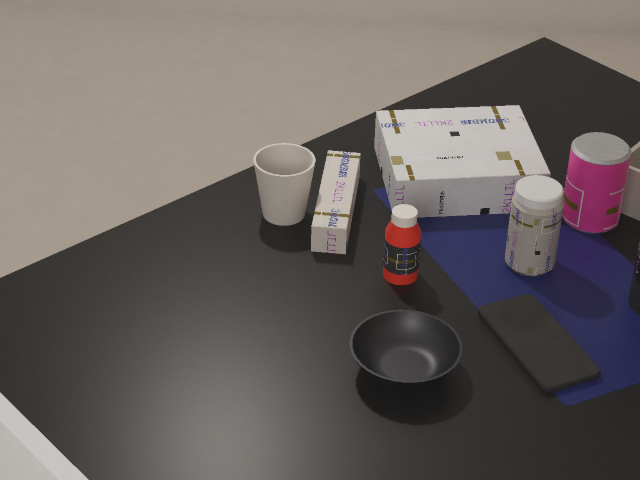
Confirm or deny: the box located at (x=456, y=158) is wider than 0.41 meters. No
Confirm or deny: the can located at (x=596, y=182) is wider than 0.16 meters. No
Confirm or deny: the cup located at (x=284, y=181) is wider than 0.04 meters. Yes
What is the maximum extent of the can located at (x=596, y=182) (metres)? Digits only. 0.13
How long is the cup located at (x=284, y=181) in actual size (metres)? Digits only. 0.10
